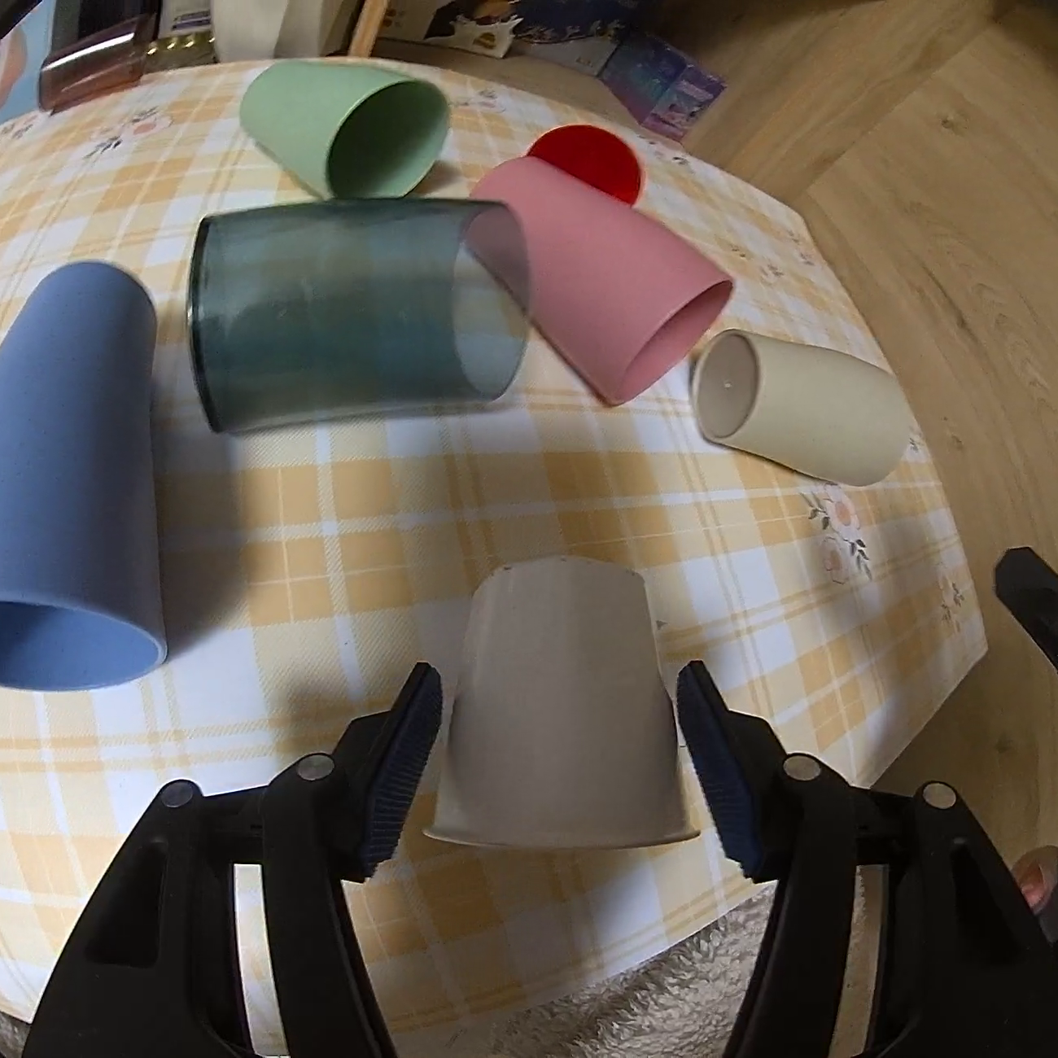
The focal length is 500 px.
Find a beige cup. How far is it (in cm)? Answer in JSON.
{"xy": [561, 740], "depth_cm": 8.6}
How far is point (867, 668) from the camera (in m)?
0.231
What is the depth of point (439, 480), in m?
0.159
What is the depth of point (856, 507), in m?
0.277
